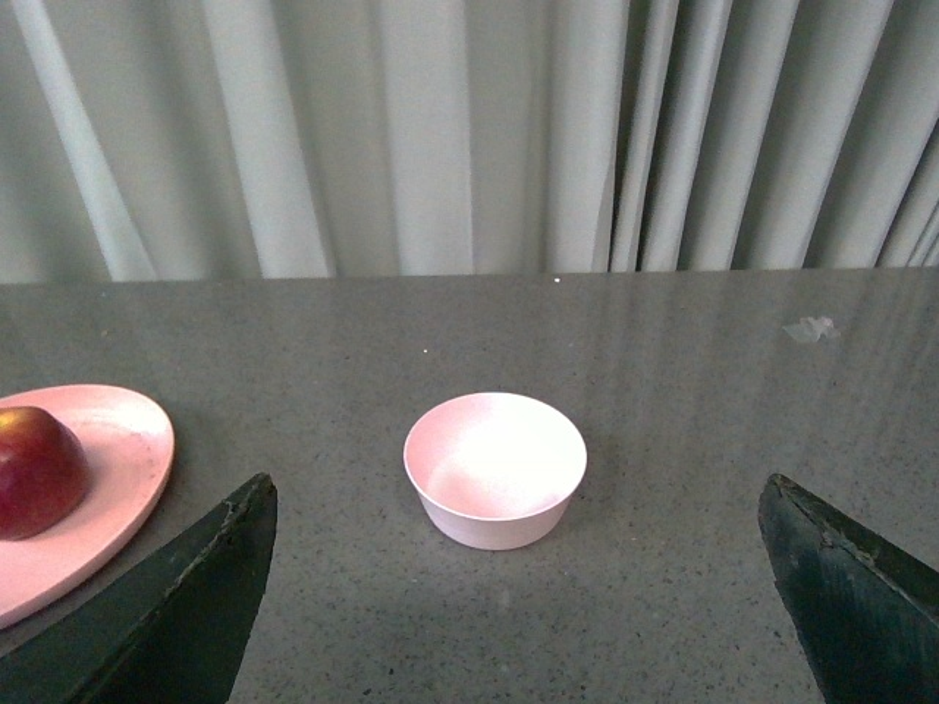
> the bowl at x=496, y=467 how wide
Around 4.6 in.
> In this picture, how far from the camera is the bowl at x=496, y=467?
Around 17.0 in.
